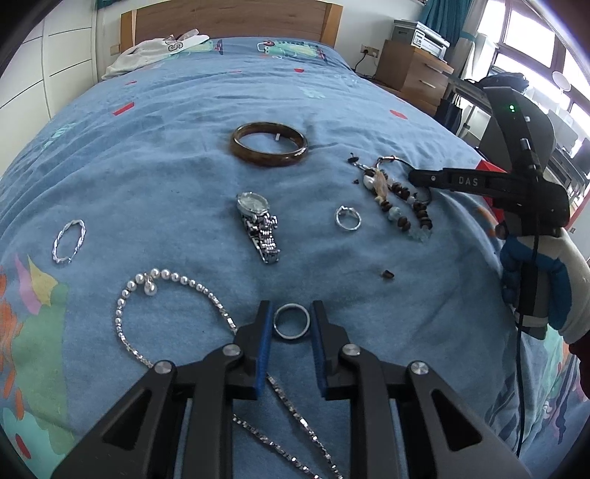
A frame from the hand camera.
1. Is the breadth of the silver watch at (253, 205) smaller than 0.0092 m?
Nope
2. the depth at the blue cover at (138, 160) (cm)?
Roughly 16.0 cm
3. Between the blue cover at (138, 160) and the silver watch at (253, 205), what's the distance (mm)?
Roughly 124 mm
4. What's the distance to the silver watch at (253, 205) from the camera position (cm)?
Roughly 15.1 cm
